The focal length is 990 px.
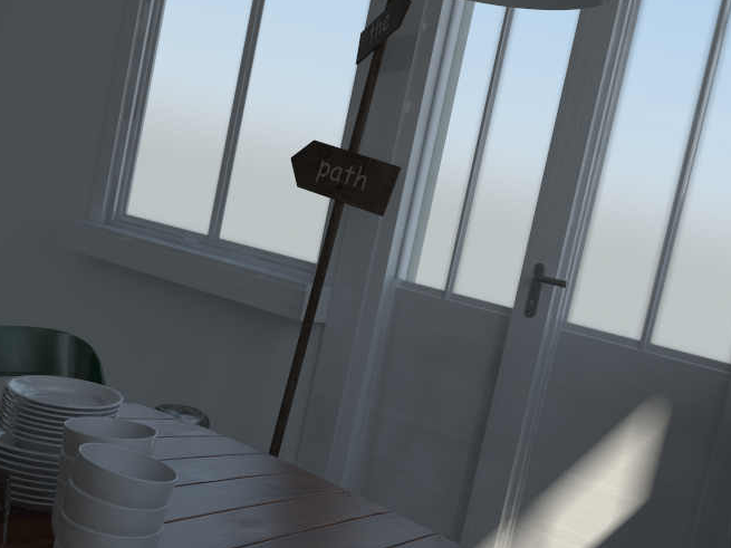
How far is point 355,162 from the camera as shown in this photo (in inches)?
134

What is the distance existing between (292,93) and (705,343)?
6.19 ft

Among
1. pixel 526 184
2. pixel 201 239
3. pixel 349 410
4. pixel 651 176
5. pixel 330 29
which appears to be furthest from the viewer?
pixel 201 239

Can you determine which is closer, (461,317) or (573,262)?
(573,262)

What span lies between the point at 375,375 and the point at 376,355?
0.24 ft

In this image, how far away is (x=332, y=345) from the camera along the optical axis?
3.64 metres

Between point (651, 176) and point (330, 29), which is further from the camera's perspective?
point (330, 29)

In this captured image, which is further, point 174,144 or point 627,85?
point 174,144

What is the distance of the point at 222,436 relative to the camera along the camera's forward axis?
242cm

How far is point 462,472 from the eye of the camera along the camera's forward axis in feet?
11.0

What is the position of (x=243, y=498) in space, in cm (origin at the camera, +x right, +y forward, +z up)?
(-24, 195, -45)

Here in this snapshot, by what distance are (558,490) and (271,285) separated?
126 cm

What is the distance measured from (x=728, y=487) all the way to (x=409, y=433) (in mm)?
1121

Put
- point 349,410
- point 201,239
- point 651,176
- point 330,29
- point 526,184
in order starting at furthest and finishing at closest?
point 201,239
point 330,29
point 349,410
point 526,184
point 651,176

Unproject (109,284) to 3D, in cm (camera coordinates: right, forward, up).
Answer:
(-115, 443, -5)

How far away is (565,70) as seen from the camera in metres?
3.26

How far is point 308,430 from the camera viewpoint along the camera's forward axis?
145 inches

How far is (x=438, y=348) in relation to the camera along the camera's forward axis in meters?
3.44

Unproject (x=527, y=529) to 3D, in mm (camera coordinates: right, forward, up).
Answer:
(526, 3194, -830)

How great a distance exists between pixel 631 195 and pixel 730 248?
35 cm

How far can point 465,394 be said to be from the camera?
3.37m

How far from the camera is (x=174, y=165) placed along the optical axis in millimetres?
4325

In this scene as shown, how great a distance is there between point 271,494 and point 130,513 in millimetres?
737
